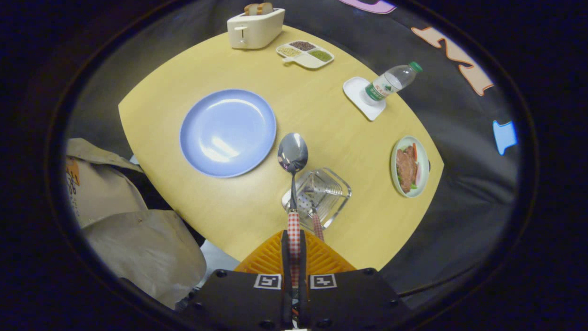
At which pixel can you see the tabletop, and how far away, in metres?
[226, 213], 0.296 metres

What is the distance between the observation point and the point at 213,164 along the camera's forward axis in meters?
0.291

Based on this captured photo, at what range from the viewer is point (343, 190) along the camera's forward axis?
34.2 cm

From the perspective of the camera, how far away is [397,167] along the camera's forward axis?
1.166ft

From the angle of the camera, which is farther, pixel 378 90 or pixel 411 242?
pixel 411 242

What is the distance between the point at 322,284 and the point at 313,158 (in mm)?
302

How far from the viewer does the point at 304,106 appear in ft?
1.149

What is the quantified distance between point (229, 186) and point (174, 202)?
0.163 meters

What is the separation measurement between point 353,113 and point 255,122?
25.4 centimetres

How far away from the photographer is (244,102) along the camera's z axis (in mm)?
313

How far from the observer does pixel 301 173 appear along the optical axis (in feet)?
1.085

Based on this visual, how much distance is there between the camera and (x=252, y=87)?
1.097 feet

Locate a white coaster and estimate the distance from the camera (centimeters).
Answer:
[354,92], 37.7 centimeters

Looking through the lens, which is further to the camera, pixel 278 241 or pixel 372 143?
pixel 372 143

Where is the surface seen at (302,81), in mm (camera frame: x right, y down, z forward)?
(21, -257, 357)

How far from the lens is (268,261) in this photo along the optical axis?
84 millimetres

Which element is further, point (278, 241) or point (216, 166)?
point (216, 166)

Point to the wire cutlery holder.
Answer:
[320, 194]

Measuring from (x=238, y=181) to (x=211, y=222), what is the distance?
12.8 centimetres

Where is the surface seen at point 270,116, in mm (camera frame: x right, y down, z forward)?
(-50, -119, 312)
